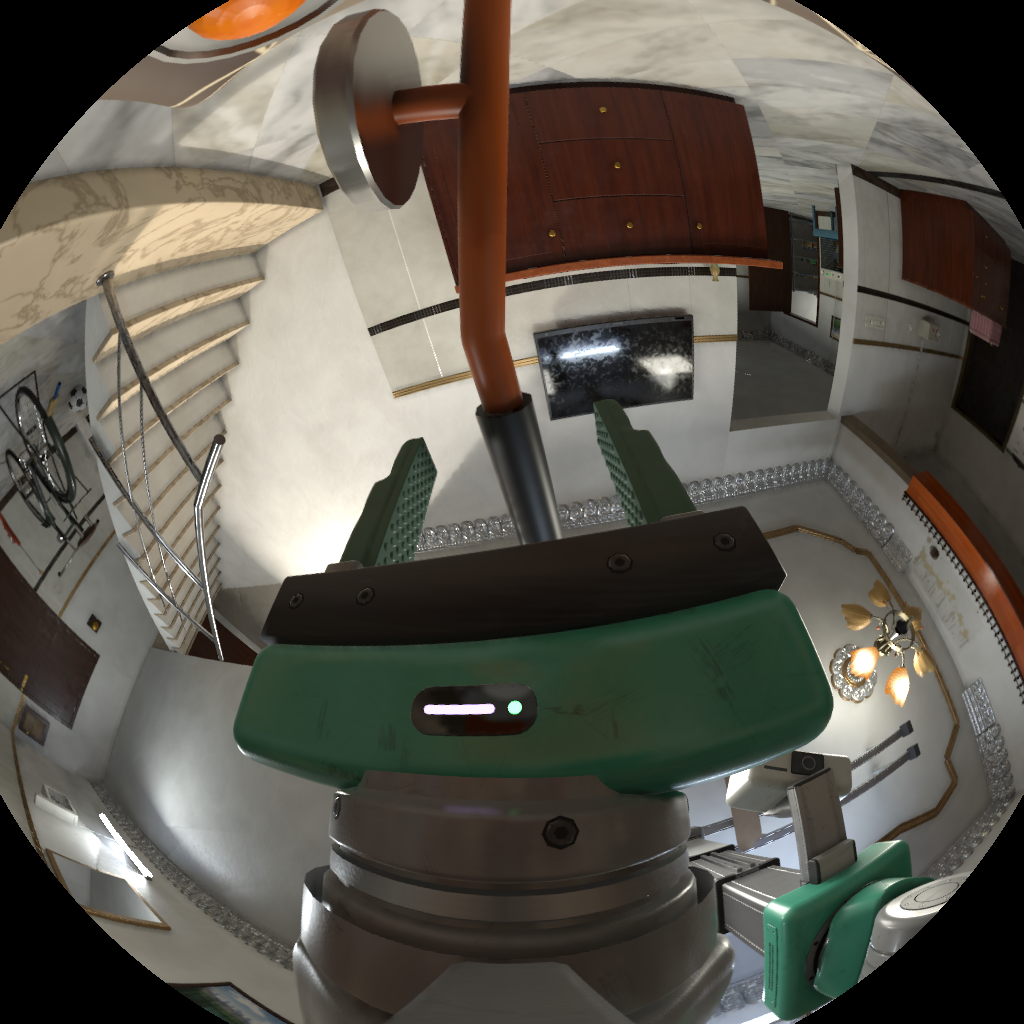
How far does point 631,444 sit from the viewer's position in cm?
10.7

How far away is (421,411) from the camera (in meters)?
2.071

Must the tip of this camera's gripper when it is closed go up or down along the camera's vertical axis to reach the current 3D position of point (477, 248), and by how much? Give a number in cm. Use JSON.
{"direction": "up", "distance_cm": 5.8}

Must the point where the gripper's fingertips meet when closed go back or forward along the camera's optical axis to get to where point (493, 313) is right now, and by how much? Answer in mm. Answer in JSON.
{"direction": "back", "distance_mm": 35}

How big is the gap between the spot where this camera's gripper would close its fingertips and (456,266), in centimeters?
139.2

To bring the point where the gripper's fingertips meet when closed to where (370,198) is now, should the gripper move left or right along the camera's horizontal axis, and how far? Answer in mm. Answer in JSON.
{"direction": "left", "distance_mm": 46}

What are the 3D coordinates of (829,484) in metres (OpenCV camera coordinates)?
(2.824, -0.245, 2.230)

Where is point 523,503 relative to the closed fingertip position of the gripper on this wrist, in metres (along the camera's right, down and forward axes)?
(0.006, 0.028, 0.017)

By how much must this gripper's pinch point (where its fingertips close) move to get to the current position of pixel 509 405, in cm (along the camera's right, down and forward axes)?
(0.0, -1.1, -1.1)

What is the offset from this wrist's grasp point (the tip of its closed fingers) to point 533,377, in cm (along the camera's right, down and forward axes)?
(12.5, -74.8, 179.2)

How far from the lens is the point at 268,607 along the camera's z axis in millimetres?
3626

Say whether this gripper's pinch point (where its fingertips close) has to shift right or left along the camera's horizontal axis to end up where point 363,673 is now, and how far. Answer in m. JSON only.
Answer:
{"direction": "left", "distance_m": 0.025}

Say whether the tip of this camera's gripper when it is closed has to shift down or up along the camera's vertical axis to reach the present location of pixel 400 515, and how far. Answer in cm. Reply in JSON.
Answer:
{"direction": "down", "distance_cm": 3.3}

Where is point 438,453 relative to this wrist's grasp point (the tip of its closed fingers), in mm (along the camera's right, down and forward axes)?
(-485, -355, 2125)

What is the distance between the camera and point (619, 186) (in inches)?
35.72

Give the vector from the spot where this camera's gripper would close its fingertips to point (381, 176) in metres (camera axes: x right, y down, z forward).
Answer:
(-0.042, -0.077, -0.078)

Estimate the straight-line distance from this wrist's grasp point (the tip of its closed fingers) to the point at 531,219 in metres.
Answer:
1.397

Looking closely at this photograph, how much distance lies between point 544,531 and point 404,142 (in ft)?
0.633
